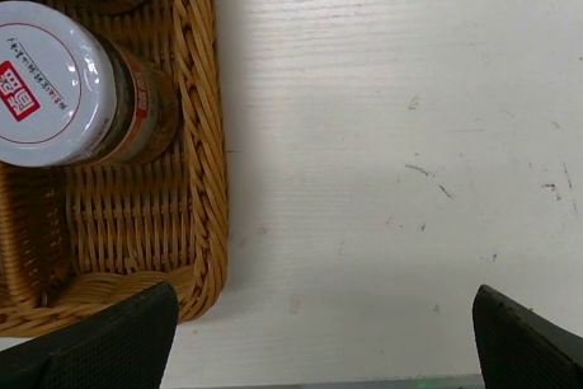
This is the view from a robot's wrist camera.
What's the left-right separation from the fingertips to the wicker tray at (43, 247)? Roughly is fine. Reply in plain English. Measured left/right from the fingertips, the wicker tray sits 16cm to the left.
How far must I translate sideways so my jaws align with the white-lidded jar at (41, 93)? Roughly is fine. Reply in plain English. Measured left/right from the fingertips, the white-lidded jar at (41, 93) sits 11cm to the left.
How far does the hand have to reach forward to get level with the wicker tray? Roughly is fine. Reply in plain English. The approach-axis offset between the TCP and the wicker tray is 8cm.
